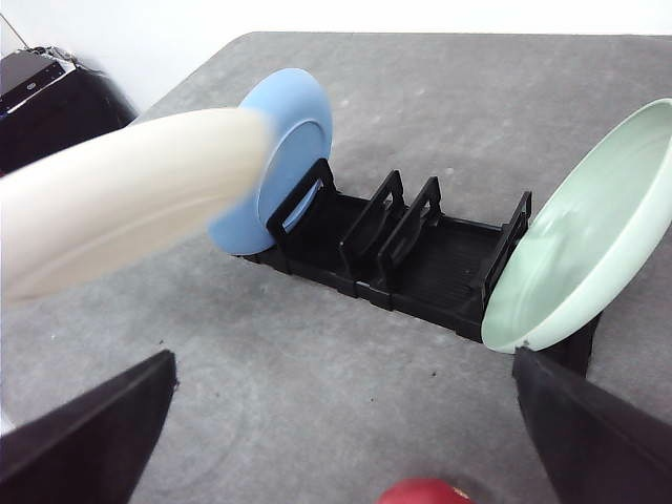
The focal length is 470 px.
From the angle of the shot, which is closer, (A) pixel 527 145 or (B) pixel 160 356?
(B) pixel 160 356

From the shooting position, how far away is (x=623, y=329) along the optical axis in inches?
14.80

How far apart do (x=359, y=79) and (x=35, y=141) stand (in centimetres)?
132.8

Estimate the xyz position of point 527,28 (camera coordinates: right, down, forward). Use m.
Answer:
(0.266, -0.324, 0.696)

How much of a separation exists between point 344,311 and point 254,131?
191 mm

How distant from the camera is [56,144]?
162.6 centimetres

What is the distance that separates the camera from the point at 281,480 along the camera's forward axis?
38.1 centimetres

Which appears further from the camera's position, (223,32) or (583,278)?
(223,32)

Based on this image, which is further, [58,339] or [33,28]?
[33,28]

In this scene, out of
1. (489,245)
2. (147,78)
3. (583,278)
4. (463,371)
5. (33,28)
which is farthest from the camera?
(33,28)

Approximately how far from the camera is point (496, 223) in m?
0.485

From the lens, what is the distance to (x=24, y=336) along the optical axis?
1.969 ft

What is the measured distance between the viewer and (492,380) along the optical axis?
0.381 metres

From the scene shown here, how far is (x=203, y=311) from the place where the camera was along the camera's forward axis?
1.742 feet

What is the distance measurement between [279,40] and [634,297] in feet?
2.704

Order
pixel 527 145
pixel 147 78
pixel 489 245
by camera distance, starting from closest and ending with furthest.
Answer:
pixel 489 245 → pixel 527 145 → pixel 147 78

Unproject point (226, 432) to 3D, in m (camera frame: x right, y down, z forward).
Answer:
(-0.105, 0.161, 0.423)

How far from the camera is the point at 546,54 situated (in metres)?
0.648

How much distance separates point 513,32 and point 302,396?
0.611 metres

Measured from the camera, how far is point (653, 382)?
1.127 ft

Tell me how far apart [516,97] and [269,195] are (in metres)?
0.358

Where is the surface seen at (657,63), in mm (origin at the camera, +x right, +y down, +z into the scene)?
(371, -222, 564)

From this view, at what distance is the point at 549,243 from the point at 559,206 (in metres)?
0.035
